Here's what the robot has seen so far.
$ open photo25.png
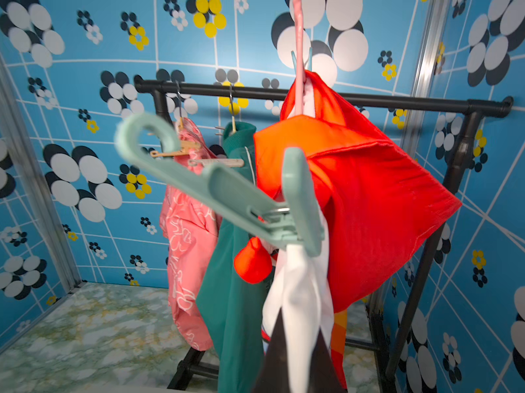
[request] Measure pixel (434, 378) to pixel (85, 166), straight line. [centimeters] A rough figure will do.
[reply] 112
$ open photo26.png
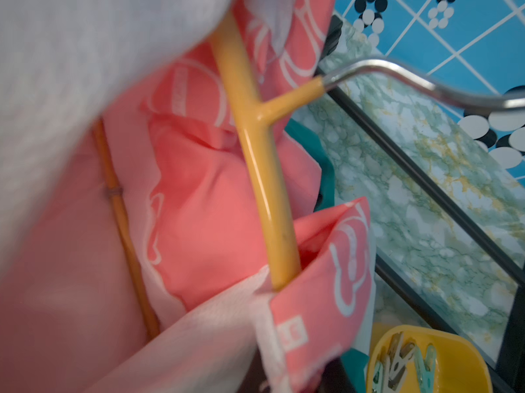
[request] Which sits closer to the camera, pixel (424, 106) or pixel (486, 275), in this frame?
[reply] pixel (486, 275)
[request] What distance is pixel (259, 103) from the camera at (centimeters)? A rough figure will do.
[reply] 7
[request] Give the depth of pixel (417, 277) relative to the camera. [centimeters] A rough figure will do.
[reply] 33
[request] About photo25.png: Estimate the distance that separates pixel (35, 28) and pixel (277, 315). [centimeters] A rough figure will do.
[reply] 98
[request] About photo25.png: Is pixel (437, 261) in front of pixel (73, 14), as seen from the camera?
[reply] yes
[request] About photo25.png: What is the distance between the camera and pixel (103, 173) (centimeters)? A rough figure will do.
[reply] 80
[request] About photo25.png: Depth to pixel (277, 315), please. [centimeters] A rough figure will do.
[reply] 8
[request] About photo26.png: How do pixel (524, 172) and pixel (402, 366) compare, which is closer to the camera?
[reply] pixel (402, 366)
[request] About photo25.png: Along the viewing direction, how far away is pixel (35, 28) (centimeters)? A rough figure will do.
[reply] 68
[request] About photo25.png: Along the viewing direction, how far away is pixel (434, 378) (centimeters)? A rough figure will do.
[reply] 44
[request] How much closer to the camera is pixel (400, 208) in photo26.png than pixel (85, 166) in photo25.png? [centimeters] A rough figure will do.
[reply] 45
